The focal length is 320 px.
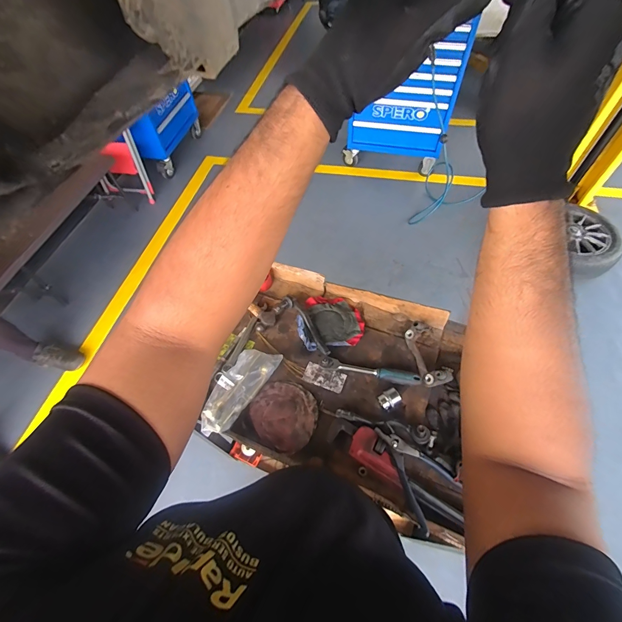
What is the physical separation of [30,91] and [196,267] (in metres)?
0.187

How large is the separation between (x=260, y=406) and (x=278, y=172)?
2.006 feet

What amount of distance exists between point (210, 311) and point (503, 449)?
0.889 ft

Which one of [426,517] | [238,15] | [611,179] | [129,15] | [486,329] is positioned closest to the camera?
[129,15]

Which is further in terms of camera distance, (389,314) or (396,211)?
(396,211)

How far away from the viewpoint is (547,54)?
0.614ft

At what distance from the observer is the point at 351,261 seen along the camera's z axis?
211.7cm

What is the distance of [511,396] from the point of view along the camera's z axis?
0.844 ft

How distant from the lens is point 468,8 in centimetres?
19.8

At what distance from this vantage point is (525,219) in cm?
22.1

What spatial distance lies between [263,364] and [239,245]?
565 mm

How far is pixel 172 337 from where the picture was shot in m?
0.269

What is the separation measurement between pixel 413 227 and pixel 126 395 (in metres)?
2.127

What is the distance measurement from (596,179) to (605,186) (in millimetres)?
77

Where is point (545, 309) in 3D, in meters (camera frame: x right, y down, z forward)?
(0.169, -0.001, 0.234)

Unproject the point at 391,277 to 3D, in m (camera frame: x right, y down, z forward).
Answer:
(0.486, -0.202, 1.960)

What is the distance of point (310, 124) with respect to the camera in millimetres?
241

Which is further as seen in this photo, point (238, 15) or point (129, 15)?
point (238, 15)

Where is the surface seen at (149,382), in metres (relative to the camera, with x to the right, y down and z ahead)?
(-0.125, 0.055, 0.250)

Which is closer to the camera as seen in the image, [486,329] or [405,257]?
[486,329]

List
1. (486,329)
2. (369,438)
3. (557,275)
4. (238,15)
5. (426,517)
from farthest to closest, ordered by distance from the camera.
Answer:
1. (369,438)
2. (426,517)
3. (486,329)
4. (557,275)
5. (238,15)

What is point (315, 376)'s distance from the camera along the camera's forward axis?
2.632 feet

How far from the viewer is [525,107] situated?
0.659ft
